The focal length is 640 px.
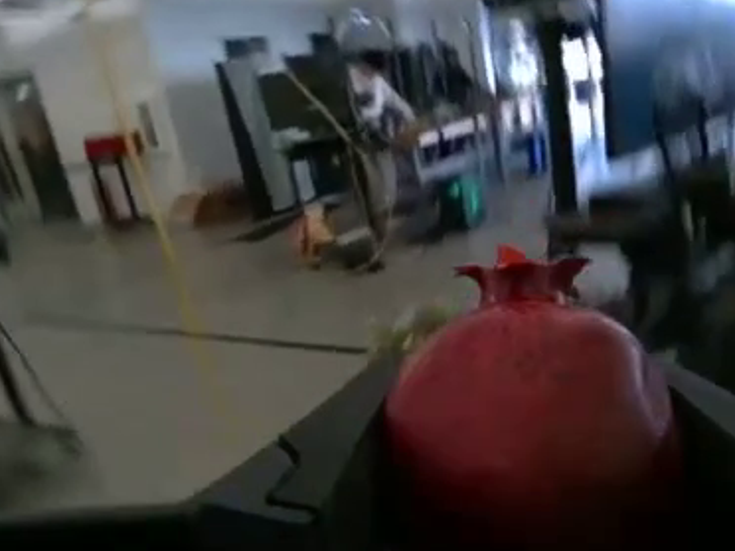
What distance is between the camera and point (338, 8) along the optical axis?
5.124 m

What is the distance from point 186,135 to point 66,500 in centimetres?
334.7

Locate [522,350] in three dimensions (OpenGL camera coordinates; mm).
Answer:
(20, -10, -82)

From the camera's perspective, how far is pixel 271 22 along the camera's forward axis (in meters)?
5.229

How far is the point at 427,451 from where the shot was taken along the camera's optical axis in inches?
3.13

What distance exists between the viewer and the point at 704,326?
0.510 meters

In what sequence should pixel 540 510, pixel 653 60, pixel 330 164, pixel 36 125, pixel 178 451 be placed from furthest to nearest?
pixel 36 125 > pixel 330 164 > pixel 178 451 > pixel 653 60 > pixel 540 510

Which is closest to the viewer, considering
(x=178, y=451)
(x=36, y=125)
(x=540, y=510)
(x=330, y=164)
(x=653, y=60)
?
(x=540, y=510)

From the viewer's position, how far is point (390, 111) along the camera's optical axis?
188.39 inches

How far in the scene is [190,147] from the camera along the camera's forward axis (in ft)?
17.903

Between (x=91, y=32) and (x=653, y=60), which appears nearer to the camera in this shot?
(x=653, y=60)

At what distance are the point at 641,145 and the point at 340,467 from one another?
1106 mm

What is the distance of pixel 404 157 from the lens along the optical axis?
4.850 meters

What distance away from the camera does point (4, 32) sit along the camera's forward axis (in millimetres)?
5319

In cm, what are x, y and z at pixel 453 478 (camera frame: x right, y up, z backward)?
(1.1, -2.5, -7.7)

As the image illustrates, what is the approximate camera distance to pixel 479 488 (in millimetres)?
75

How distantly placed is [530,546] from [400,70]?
208.64 inches

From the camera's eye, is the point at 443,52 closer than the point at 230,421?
No

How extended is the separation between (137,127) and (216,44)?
0.921m

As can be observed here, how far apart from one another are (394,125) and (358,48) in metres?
0.784

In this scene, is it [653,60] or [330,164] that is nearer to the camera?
[653,60]

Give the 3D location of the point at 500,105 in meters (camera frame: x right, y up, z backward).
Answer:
(1.060, 1.345, -4.960)

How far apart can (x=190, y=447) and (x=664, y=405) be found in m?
3.152
